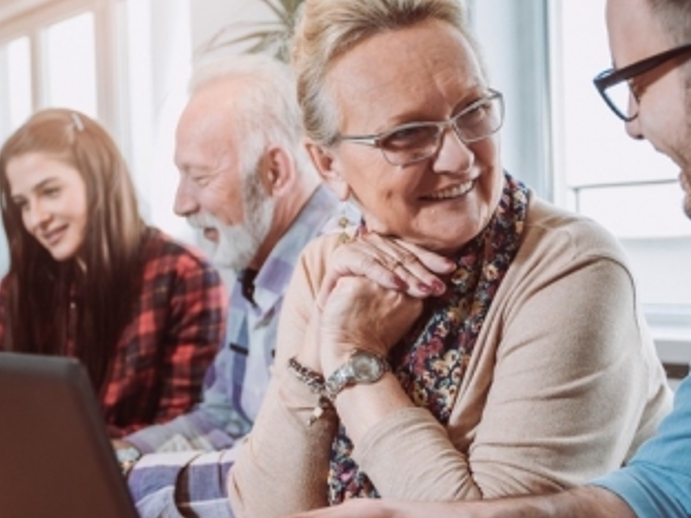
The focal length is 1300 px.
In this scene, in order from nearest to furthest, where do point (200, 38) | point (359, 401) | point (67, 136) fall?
1. point (359, 401)
2. point (67, 136)
3. point (200, 38)

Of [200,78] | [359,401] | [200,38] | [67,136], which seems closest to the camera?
[359,401]

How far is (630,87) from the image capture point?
1.14 meters

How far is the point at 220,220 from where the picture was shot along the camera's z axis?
2369mm

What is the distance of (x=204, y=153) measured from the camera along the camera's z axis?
7.77 feet

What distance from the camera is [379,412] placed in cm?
147

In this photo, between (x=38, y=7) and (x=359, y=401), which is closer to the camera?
(x=359, y=401)

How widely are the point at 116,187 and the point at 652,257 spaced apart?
115 cm

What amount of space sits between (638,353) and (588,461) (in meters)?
0.16

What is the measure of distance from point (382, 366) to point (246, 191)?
876 mm

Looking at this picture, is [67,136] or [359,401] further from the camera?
[67,136]

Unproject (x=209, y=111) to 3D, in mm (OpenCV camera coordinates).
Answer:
(-247, -267, 2370)

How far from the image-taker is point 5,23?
4.07 m

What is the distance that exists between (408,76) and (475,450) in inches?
17.9

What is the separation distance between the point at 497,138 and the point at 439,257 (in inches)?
6.6

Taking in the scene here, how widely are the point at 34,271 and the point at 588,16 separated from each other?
4.41 feet

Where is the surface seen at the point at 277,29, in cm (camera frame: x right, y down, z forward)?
(-17, -57, 324)

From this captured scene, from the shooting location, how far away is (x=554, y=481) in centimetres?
137

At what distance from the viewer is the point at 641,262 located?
277 cm

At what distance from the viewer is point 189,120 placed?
7.84 feet

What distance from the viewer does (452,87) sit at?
156 cm

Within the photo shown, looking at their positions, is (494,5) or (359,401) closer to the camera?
(359,401)

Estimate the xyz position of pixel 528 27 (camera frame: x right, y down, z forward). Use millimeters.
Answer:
(412, -522, 2964)
